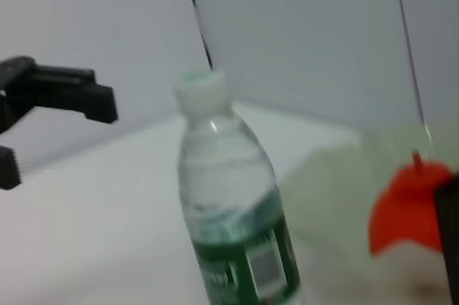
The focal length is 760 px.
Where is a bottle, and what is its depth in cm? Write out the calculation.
Location: (238, 234)
Edges: (186, 224), (280, 200)
Size in pixels = sqrt((280 - 186)**2 + (224 - 200)**2) = 97 px
True size ~ 5.8 cm
Depth = focal length * true size / size in pixels = 760 * 5.8 / 97 = 45.4 cm
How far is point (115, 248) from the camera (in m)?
0.668
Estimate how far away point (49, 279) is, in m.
0.638
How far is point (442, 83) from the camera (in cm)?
69.6
